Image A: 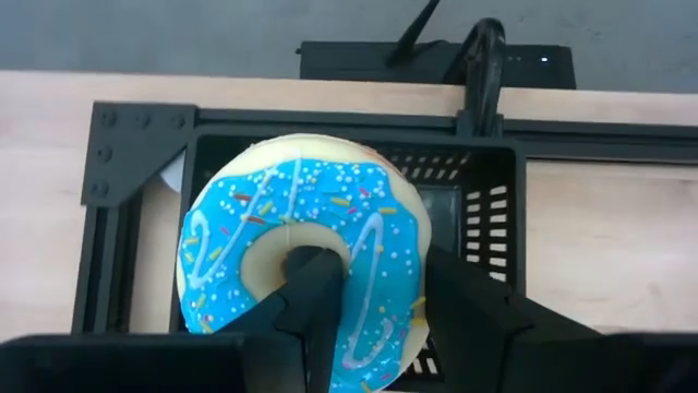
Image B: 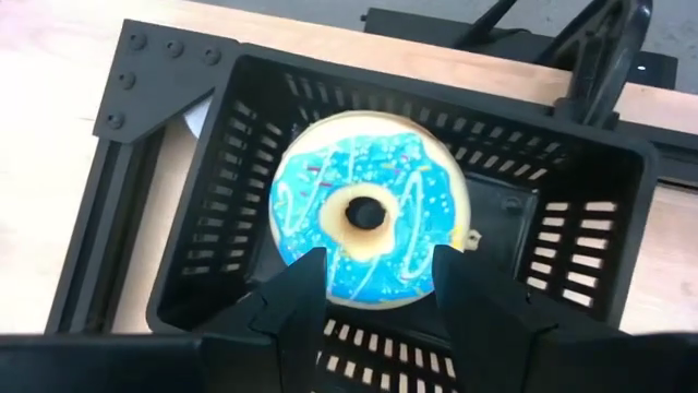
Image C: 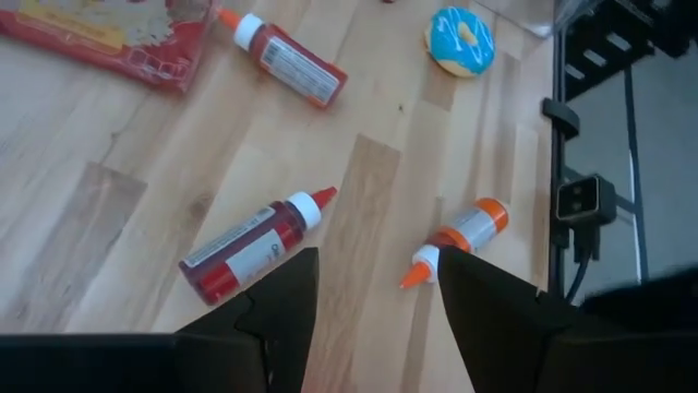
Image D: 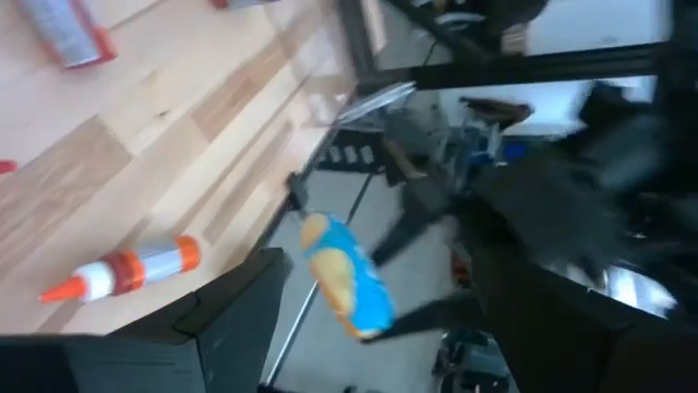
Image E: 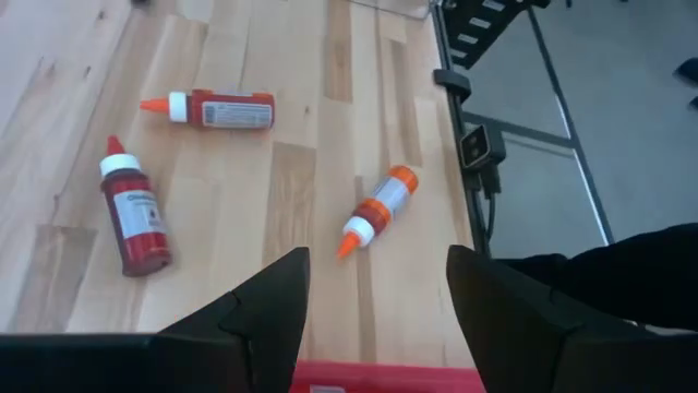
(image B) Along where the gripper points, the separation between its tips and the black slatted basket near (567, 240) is 0.028 metres.
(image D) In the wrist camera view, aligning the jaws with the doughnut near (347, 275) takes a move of 0.012 metres left and 0.044 metres down.
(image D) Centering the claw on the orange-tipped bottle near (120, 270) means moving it 0.193 metres left and 0.091 metres down.
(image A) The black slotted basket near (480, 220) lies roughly 0.097 metres from the fingertips.
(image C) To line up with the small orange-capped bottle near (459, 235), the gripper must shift right.
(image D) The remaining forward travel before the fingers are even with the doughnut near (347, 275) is 0.062 metres.
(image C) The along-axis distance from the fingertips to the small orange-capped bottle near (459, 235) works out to 0.167 metres.
